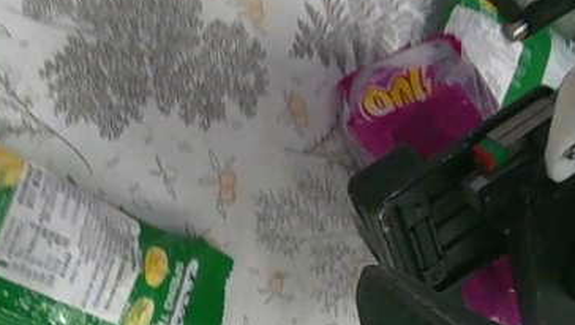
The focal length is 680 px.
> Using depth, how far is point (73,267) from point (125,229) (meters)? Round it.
About 0.03 meters.
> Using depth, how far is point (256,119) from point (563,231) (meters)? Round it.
About 0.18 meters.
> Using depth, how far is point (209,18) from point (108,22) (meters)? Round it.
About 0.06 meters.
